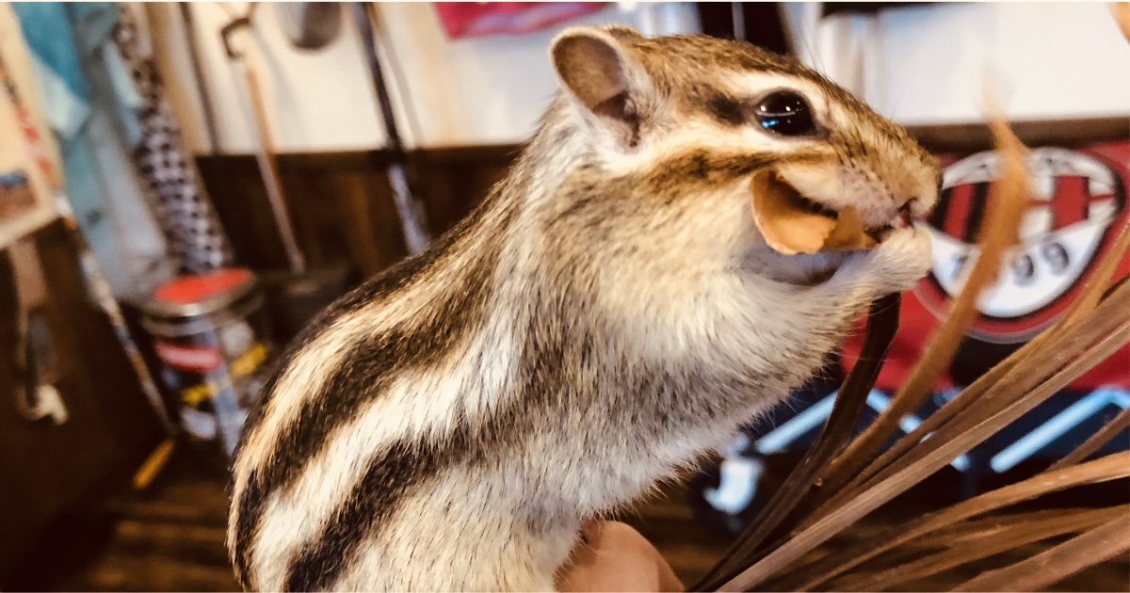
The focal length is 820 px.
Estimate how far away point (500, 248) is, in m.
0.11
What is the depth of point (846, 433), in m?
0.11
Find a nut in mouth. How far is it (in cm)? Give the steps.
Location: (813, 219)
Opposite edges: (752, 207), (910, 225)
Size in pixels = sqrt((910 - 752)^2 + (225 - 207)^2) = 159 px
Actual size ≈ 1.7 cm
Depth = focal length * actual size / size in pixels = 820 * 1.7 / 159 = 8.8 cm
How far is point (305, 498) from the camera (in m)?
0.12
